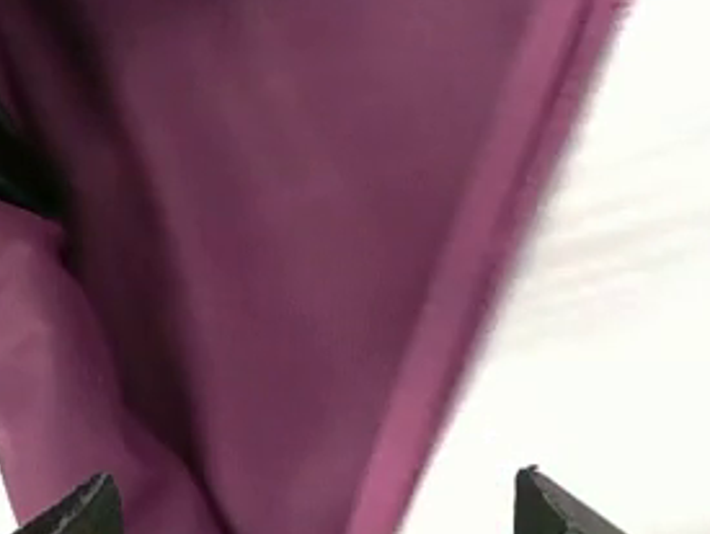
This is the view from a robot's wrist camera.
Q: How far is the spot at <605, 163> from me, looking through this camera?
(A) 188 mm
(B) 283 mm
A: (A)
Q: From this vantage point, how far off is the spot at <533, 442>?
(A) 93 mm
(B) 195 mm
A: (B)
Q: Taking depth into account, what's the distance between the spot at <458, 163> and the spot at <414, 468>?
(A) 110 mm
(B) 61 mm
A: (B)
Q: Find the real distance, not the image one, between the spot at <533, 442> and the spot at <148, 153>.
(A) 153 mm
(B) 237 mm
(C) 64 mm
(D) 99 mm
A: (D)
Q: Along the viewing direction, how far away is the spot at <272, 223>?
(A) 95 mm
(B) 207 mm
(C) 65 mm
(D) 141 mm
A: (B)
